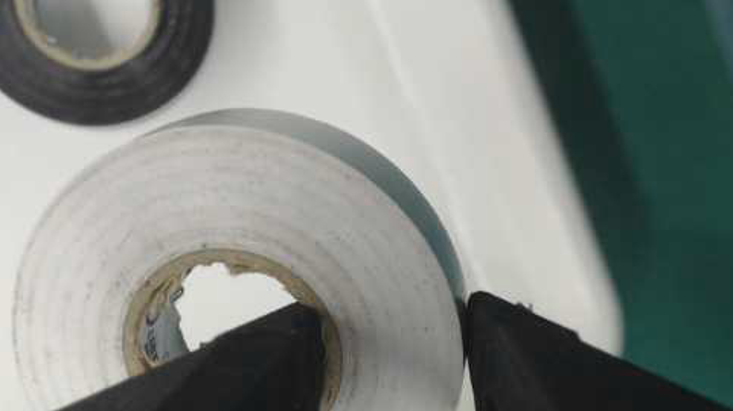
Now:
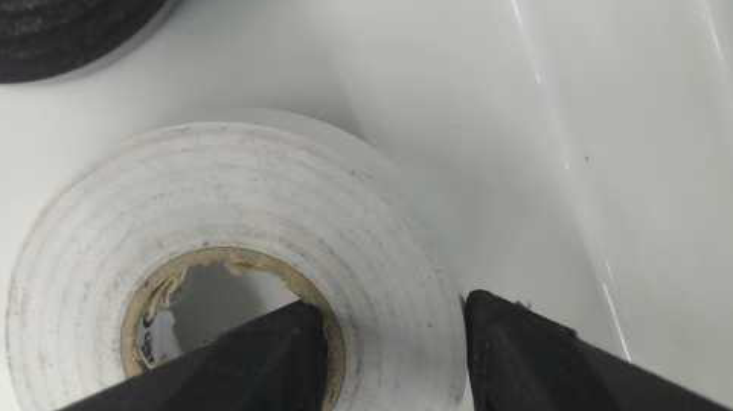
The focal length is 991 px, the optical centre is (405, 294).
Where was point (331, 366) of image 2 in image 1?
moved
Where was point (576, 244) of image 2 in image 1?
[452, 229]
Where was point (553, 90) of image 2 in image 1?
[433, 130]
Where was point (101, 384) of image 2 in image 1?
moved
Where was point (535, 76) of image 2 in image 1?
[421, 122]
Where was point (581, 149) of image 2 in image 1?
[451, 167]
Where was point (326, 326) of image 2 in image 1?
moved
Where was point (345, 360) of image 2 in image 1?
moved
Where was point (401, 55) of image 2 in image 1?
[335, 110]
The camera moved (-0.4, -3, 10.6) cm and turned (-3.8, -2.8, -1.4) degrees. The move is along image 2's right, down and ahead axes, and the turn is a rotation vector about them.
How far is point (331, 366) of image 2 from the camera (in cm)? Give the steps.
Match in image 1: it moved, so can't triangulate
Estimated depth ≈ 16.4 cm
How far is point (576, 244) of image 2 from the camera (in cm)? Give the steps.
Match in image 1: (452, 229)
Lens distortion: small
Corrected for the turn = (452, 229) rotated by (3.8, 2.8, 1.4) degrees = (504, 164)
Parallax in y = 164 − 244 = -80 px
Pixels from centre = 164 − 294 = -130 px
Depth = (focal length × move down − pixels from centre × move ahead) ÷ parallax = (991 × (-3) − (-130) × 10.6) ÷ (-80) = (-2973 − (-1378)) ÷ (-80) = -1595 ÷ (-80) = 19.9 cm
